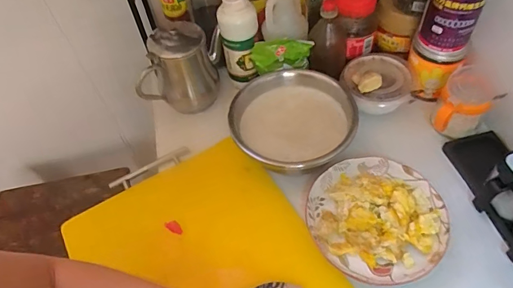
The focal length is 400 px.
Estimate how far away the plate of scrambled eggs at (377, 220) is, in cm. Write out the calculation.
Endpoints: (305, 220), (449, 220)
Actual span ≈ 21.6 cm
Span in the image = 449 - 305 = 144 px
Distance from the camera = focal length · actual span / span in the image = 400 · 21.6 / 144 = 60.0 cm
